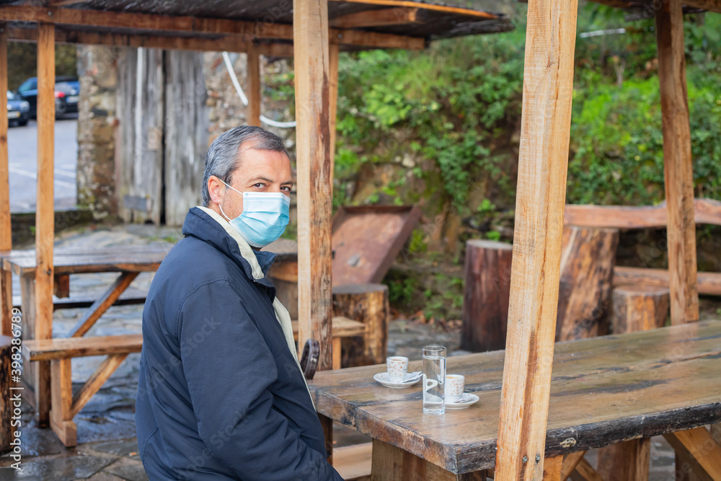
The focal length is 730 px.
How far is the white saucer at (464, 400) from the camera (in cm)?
245.9
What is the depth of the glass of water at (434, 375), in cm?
237.7
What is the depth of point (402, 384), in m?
2.770
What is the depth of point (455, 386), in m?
2.488
